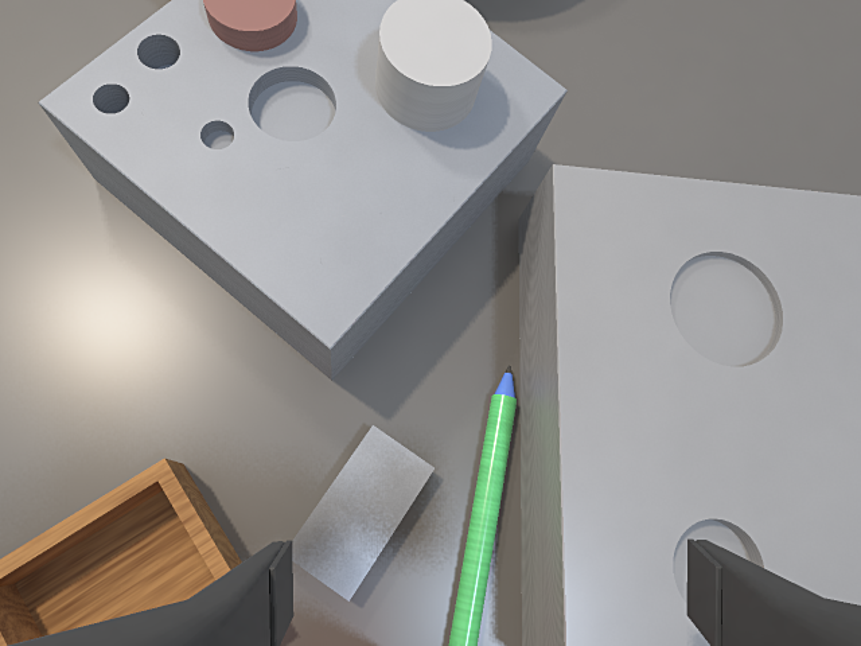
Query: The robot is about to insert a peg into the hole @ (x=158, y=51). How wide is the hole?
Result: about 1.6 cm
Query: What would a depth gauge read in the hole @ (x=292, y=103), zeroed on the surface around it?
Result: about 0.9 cm
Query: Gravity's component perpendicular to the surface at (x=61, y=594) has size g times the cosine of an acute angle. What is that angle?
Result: about 0 degrees
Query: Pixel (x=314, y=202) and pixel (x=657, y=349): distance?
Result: about 14.6 cm
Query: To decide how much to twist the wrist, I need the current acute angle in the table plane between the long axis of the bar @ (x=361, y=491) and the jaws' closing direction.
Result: about 56 degrees
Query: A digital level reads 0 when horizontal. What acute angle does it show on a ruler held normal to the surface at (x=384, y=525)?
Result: about 90 degrees
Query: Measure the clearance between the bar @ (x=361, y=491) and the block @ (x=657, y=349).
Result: about 4.1 cm
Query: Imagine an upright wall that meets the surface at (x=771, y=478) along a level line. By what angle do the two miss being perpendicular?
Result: about 0 degrees
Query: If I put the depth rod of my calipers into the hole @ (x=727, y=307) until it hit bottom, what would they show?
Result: about 0.5 cm
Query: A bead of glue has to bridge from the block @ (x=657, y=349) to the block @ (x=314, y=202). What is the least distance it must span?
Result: about 1.6 cm
